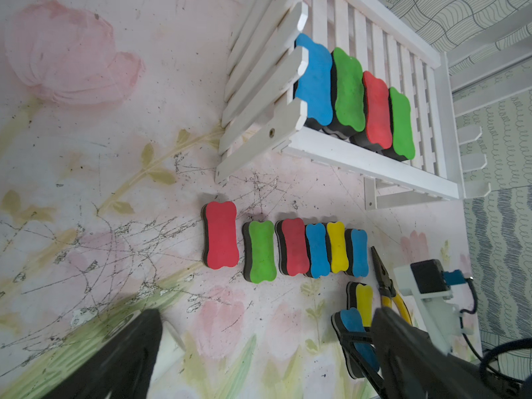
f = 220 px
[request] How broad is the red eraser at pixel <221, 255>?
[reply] 35 millimetres
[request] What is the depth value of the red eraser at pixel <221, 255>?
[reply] 252 millimetres
